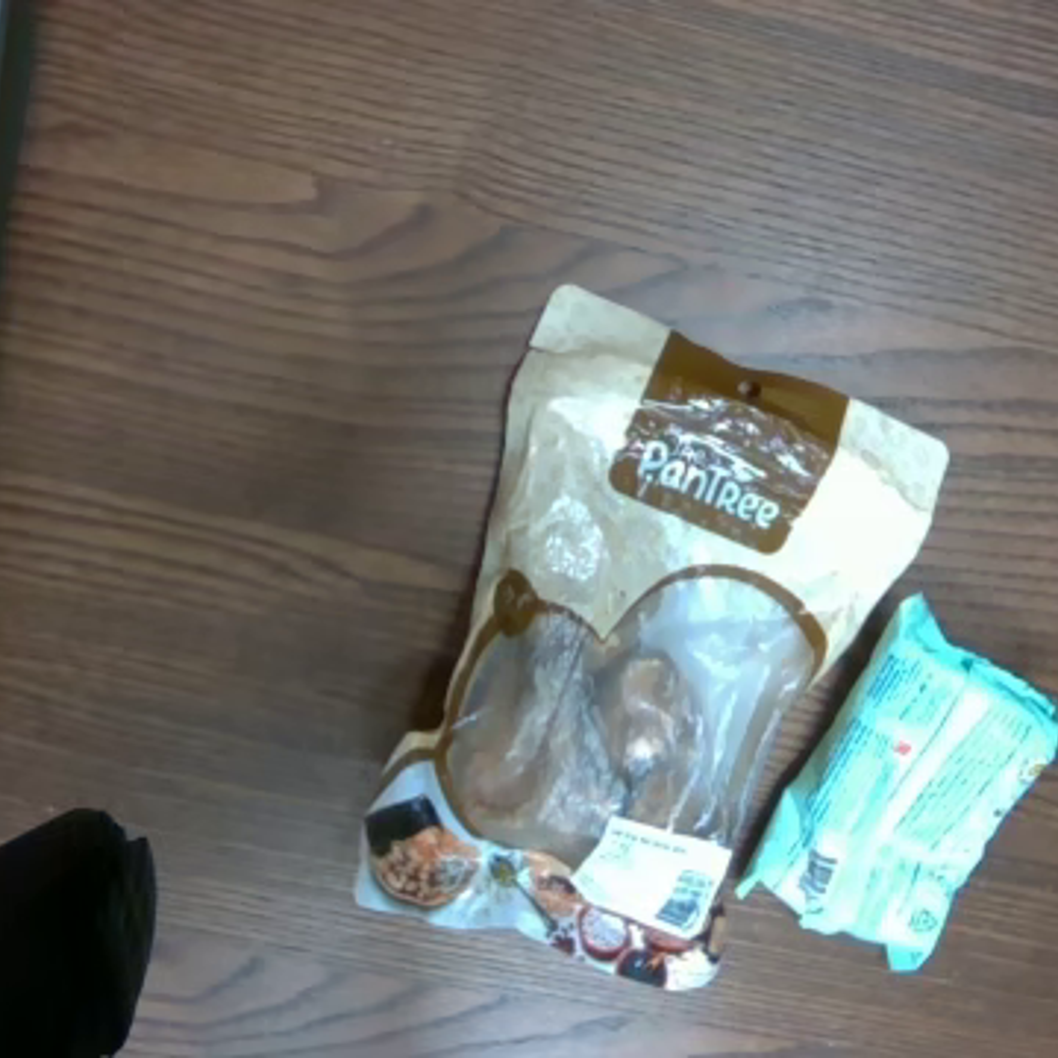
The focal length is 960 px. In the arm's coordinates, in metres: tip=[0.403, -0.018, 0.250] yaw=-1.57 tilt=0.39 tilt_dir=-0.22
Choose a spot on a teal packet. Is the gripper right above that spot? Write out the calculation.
Teal packet: at (936, 750)
Going straight down, the gripper lands at: (535, 579)
Offset right in the picture ~ 0.141 m
Offset up in the picture ~ -0.062 m
Picture right, in the arm's axes = (cos(yaw), sin(yaw)) = (cos(-1.57), sin(-1.57)) = (0.001, -1.000)
Picture up, in the arm's axes = (-sin(yaw), cos(yaw)) = (1.000, 0.001)
Move = offset right * picture right + offset up * picture up = 0.141 * (0.001, -1.000) + (-0.062) * (1.000, 0.001) = (-0.062, -0.141) m
Goal = tip + move = (0.403, -0.018) + (-0.062, -0.141) = (0.341, -0.159) m
Distance to move = sqrt((-0.062)**2 + (-0.141)**2) = 0.154 m
Lined up (within 0.02 m)? 0.154 >= 0.02, so no
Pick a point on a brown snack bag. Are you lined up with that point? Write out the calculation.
Brown snack bag: at (715, 495)
Going straight down, the gripper lands at: (535, 579)
Offset right in the picture ~ 0.063 m
Offset up in the picture ~ 0.028 m
Picture right, in the arm's axes = (cos(yaw), sin(yaw)) = (cos(-1.57), sin(-1.57)) = (0.001, -1.000)
Picture up, in the arm's axes = (-sin(yaw), cos(yaw)) = (1.000, 0.001)
Move = offset right * picture right + offset up * picture up = 0.063 * (0.001, -1.000) + 0.028 * (1.000, 0.001) = (0.028, -0.063) m
Goal = tip + move = (0.403, -0.018) + (0.028, -0.063) = (0.431, -0.081) m
Distance to move = sqrt(0.028**2 + (-0.063)**2) = 0.069 m
Lined up (within 0.02 m)? 0.069 >= 0.02, so no
